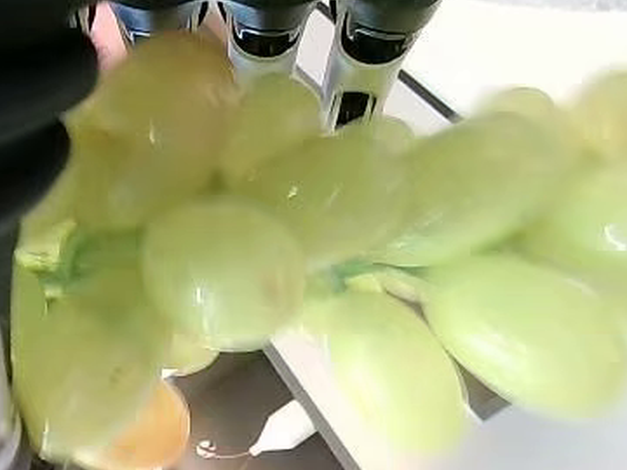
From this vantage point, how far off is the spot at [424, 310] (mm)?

111 millimeters

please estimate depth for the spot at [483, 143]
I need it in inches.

3.8 inches

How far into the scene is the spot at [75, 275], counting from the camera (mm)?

104 millimeters

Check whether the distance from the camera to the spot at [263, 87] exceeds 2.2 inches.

yes

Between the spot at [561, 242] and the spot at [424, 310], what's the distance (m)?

0.025 meters

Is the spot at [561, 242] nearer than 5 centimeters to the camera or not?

no

